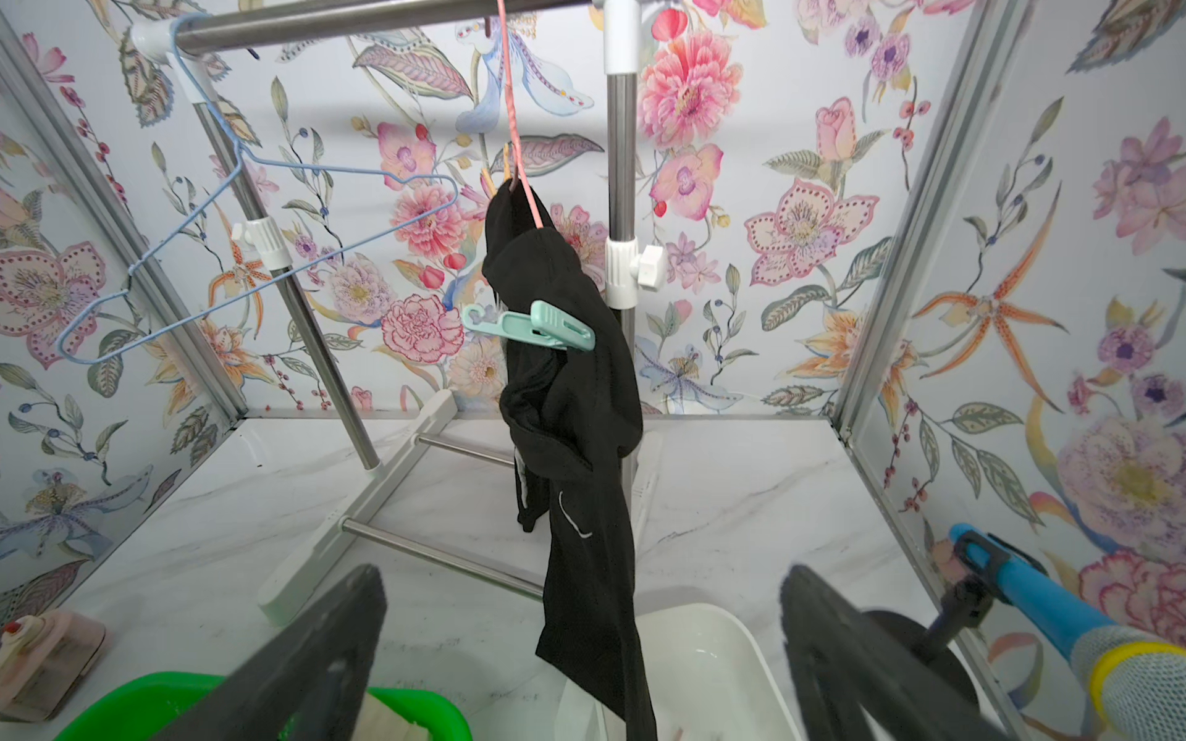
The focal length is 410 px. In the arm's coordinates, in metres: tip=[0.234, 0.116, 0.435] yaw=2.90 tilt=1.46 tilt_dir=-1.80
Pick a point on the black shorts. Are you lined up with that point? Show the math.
Black shorts: at (578, 397)
Going straight down, the gripper lands: below the image
Gap right in the image ≈ -0.006 m
Gap up in the image ≈ 0.118 m
Image right, in the arm's axes = (cos(yaw), sin(yaw)) = (cos(2.90), sin(2.90)) = (-0.971, 0.239)
Image up, in the arm's axes = (-sin(yaw), cos(yaw)) = (-0.239, -0.971)
Move = gap right × image right + gap up × image up = -0.006 × (-0.971, 0.239) + 0.118 × (-0.239, -0.971) = (-0.022, -0.116) m
Goal = tip + move = (0.234, 0.116) + (-0.022, -0.116) = (0.212, 0.000) m
Distance to move = √((-0.022)² + (-0.116)²) = 0.118 m
Lined up (within 0.02 m)? 0.118 ≥ 0.02, so no
